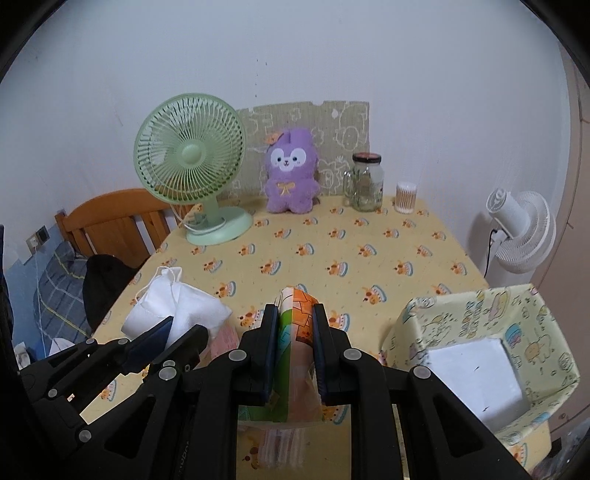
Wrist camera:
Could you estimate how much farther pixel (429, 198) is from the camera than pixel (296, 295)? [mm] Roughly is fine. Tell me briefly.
About 511mm further away.
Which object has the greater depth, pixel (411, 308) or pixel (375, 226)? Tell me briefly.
Pixel (375, 226) is the farther one.
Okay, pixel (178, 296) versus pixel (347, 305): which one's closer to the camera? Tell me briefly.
Pixel (178, 296), by the look of it.
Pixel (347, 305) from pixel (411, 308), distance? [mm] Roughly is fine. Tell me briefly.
It's about 147mm.
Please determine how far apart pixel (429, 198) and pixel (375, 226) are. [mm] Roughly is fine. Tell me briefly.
Just about 316mm.
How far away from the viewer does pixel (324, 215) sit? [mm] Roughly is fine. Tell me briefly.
Its depth is about 556mm.
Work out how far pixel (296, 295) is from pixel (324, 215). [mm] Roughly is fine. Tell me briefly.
roughly 461mm
